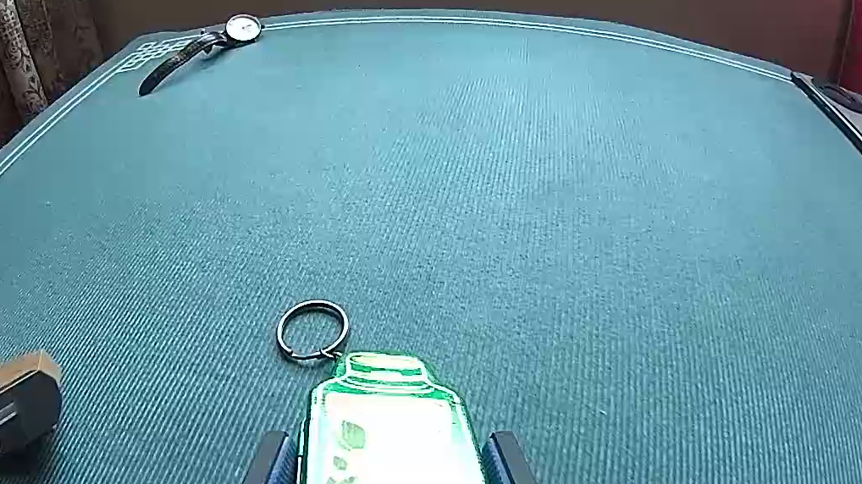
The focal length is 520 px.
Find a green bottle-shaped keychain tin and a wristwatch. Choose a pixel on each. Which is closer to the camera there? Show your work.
Green bottle-shaped keychain tin: at (391, 467), depth ≈ 10.7 cm
Wristwatch: at (205, 48), depth ≈ 37.5 cm
Compare the depths: 10.7 < 37.5
Answer: green bottle-shaped keychain tin
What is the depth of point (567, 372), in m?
0.160
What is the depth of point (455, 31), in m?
0.365
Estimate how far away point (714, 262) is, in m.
0.187
